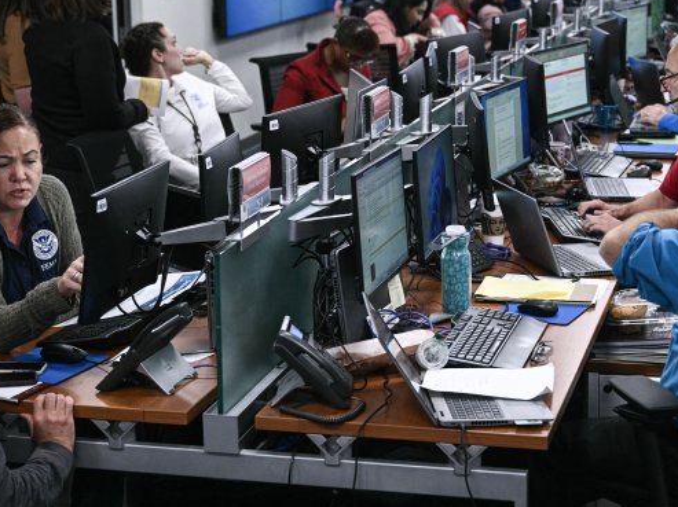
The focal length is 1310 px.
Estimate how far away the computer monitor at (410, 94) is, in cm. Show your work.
Edges: (408, 65), (412, 121)
Physical size ≈ 19.5 cm
Apparent size = √((412 - 408)² + (121 - 65)²) = 56 px
Depth = focal length · physical size / apparent size = 1310 · 19.5 / 56 = 456.2 cm
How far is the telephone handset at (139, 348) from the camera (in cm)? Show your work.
Edges: (96, 389), (190, 307)
Physical size ≈ 25.8 cm
Apparent size = √((190 - 96)² + (389 - 307)²) = 125 px
Depth = focal length · physical size / apparent size = 1310 · 25.8 / 125 = 270.4 cm
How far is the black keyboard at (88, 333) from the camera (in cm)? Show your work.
Edges: (39, 344), (142, 325)
Physical size ≈ 24.5 cm
Apparent size = √((142 - 39)² + (344 - 325)²) = 105 px
Depth = focal length · physical size / apparent size = 1310 · 24.5 / 105 = 305.7 cm
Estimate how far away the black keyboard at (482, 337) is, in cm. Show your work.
Edges: (444, 336), (511, 336)
Physical size ≈ 15.2 cm
Apparent size = 511 - 444 = 67 px
Depth = focal length · physical size / apparent size = 1310 · 15.2 / 67 = 297.2 cm
